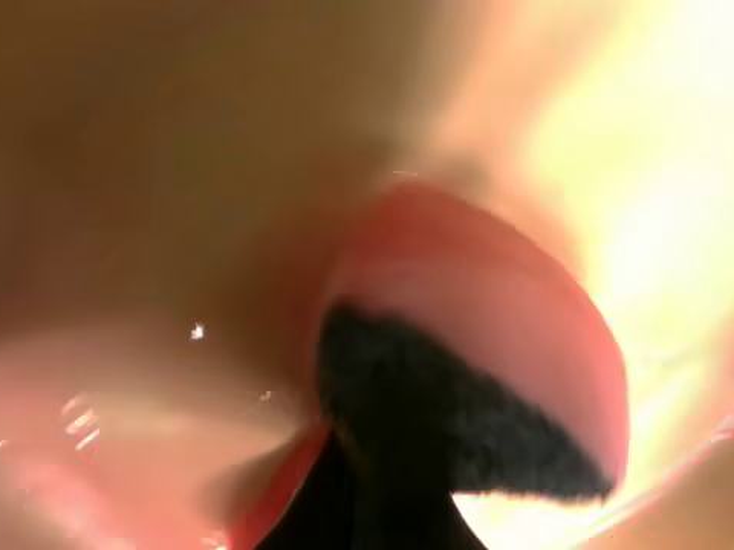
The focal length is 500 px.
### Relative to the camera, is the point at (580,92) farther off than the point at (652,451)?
No

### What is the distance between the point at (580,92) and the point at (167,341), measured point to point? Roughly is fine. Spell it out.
Seventy millimetres

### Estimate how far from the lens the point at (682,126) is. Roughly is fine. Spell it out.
Seventy-three millimetres

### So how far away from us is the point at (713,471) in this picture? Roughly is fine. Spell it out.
One hundred thirty-eight millimetres

